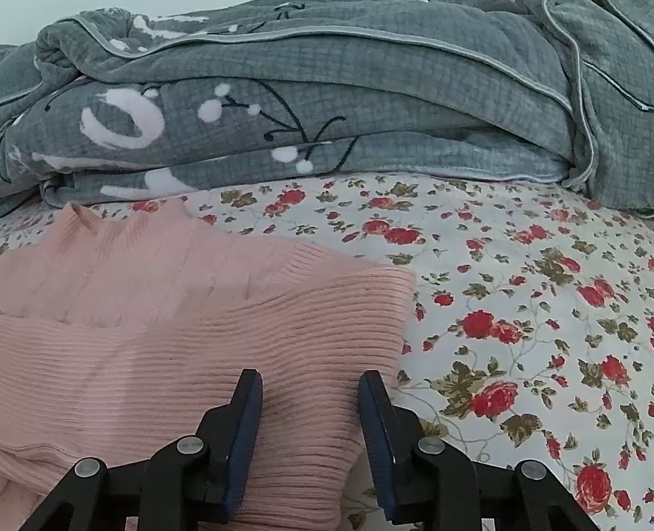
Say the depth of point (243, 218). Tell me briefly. 26.1 centimetres, roughly.
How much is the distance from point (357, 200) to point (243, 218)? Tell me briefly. roughly 9.1 centimetres
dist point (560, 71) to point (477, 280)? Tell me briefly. It comes to 25.9 centimetres.
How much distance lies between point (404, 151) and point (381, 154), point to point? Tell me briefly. 2.2 centimetres or so.
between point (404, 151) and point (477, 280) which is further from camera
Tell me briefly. Point (404, 151).
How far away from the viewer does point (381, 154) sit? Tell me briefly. Somewhere near 29.6 centimetres.
